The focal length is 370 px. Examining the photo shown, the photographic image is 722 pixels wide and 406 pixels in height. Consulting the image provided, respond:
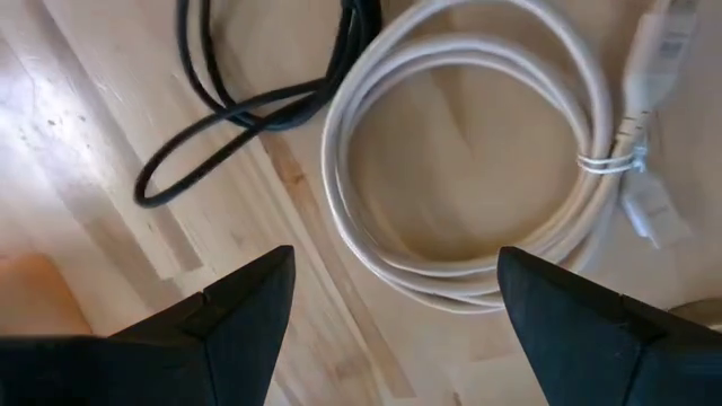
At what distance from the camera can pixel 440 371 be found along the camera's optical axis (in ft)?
0.763

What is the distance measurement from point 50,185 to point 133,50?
0.420 feet

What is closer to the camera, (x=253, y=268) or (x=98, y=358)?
(x=98, y=358)

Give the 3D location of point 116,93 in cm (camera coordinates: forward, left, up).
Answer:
(21.9, 14.9, 6.9)

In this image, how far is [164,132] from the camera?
0.220 m

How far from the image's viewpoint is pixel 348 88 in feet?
0.544

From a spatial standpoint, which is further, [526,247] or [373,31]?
[526,247]

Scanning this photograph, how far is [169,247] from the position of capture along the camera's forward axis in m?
0.250

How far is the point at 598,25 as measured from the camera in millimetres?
153

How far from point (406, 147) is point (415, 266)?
0.064 metres

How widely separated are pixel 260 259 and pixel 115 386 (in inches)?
2.18

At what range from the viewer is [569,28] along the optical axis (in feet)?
0.453

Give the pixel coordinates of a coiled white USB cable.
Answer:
[452,169]

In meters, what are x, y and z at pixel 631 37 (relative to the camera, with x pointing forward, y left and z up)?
(0.151, -0.112, 0.071)

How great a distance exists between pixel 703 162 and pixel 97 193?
13.62 inches

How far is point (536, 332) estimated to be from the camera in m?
0.086

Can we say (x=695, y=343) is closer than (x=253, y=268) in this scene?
Yes

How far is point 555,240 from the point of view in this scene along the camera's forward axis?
18.2 centimetres
